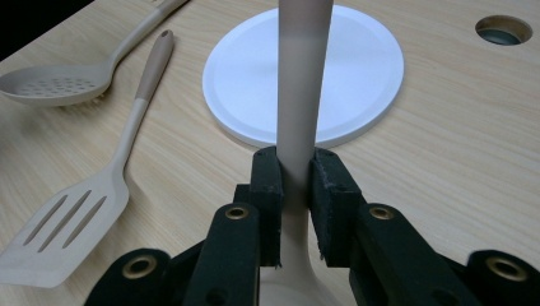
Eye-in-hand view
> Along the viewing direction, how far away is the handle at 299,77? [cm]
approx. 7.8cm
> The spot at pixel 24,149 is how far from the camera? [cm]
approx. 30.3cm
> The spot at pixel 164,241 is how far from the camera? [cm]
approx. 22.3cm
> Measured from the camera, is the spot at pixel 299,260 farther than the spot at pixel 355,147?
no
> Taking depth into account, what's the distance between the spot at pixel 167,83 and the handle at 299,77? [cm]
approx. 28.3cm
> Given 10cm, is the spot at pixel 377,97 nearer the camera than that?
no
